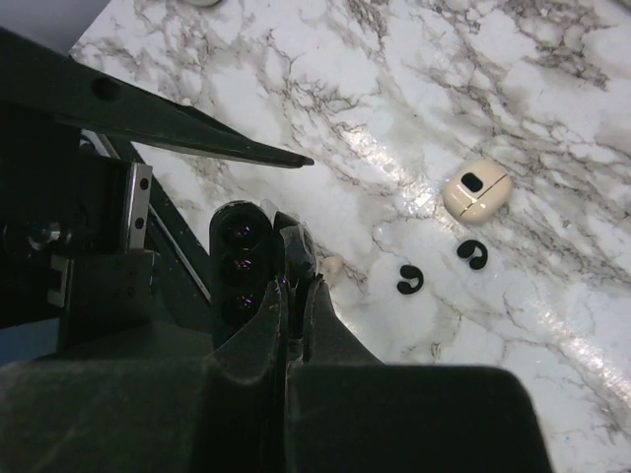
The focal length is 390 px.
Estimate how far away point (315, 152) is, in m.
0.403
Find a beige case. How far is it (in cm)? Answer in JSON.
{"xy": [480, 186], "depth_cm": 32.1}
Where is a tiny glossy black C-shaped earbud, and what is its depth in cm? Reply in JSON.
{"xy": [467, 248], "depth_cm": 33.2}
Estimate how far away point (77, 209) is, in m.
0.171
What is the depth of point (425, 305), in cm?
34.6
